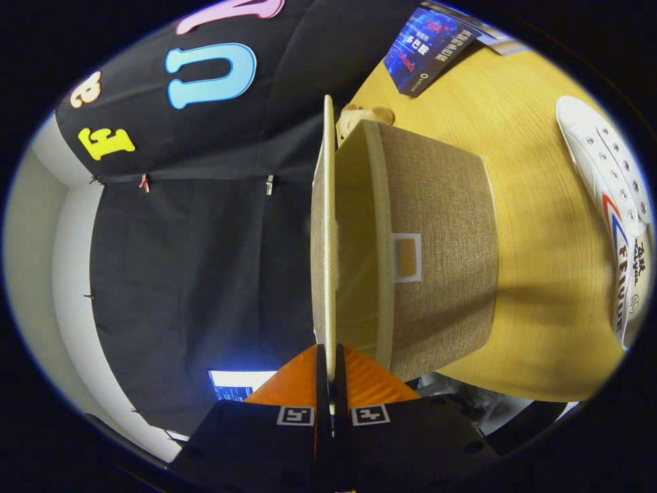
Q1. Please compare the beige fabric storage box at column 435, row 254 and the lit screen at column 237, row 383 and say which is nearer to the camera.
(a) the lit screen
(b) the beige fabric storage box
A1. (b) the beige fabric storage box

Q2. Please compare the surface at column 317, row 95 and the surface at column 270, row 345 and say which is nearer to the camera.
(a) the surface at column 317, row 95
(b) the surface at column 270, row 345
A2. (a) the surface at column 317, row 95

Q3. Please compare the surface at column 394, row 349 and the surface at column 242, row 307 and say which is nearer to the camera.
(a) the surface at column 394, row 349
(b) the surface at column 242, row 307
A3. (a) the surface at column 394, row 349

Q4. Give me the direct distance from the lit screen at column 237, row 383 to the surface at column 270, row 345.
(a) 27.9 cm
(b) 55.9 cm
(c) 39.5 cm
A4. (a) 27.9 cm

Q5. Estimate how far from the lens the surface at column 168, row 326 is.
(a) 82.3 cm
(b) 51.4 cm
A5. (a) 82.3 cm

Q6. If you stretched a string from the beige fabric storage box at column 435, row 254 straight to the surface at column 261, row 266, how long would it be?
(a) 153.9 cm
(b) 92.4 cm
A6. (b) 92.4 cm

